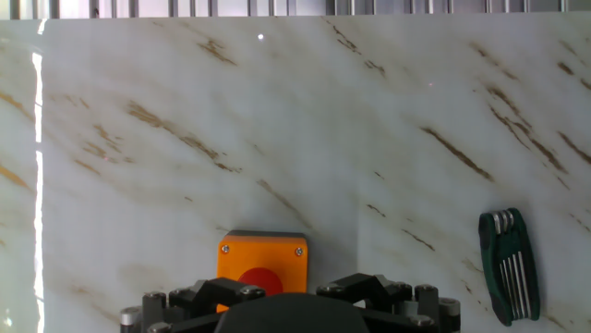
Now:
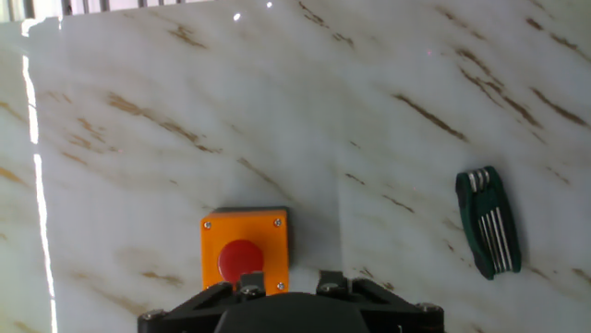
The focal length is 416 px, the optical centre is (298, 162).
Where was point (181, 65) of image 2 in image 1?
[207, 79]
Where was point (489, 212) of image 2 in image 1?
[511, 256]
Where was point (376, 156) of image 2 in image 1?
[399, 189]
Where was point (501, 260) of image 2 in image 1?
[520, 306]
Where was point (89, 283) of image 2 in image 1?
[88, 299]
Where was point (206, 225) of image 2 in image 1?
[224, 248]
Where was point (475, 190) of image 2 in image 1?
[499, 231]
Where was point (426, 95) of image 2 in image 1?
[454, 131]
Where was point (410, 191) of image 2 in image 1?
[431, 228]
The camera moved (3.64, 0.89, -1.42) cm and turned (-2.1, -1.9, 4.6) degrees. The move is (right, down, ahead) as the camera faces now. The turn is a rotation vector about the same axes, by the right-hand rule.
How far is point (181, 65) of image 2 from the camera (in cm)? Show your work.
Same point in image 1: (207, 79)
Lens distortion: small
Corrected for the turn = (207, 79) rotated by (2.1, 1.9, -4.6) degrees = (214, 71)
Shift in x = 214 - 181 = 33 px
Pixels from centre = 214 - 298 = -84 px
Depth = (focal length · move right - pixels from centre · move ahead) / shift = (416 · 3.64 - (-84) · (-1.42)) / 33 = (1514.24 - 119.28) / 33 = 1394.96 / 33 = 42.3 cm
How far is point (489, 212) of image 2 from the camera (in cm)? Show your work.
Same point in image 1: (511, 256)
Lens distortion: small
Corrected for the turn = (511, 256) rotated by (2.1, 1.9, -4.6) degrees = (534, 224)
Shift in x = 534 - 489 = 45 px
Pixels from centre = 534 - 298 = 236 px
Depth = (focal length · move right - pixels from centre · move ahead) / shift = (416 · 3.64 - 236 · (-1.42)) / 45 = (1514.24 - (-335.12)) / 45 = 1849.36 / 45 = 41.1 cm
